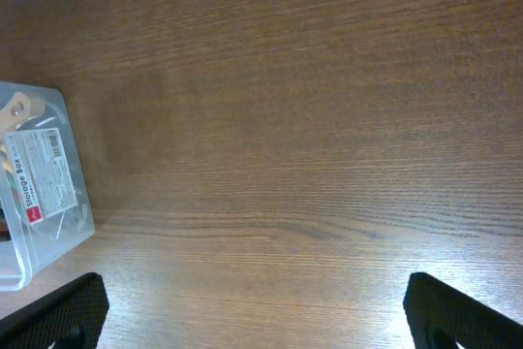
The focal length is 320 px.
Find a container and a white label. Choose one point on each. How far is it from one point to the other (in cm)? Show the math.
Container: pixel (34, 187), depth ≈ 27.2 cm
White label: pixel (36, 153), depth ≈ 27.9 cm
Offset in the image plane ≈ 3.0 cm
Depth offset = 27.9 − 27.2 = 0.7 cm
Total distance = √(offset in the image plane² + depth offset²) = √(3.0² + 0.7²) = 3.1 cm
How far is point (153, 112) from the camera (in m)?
0.310
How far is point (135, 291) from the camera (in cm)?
36.4
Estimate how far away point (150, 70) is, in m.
0.301
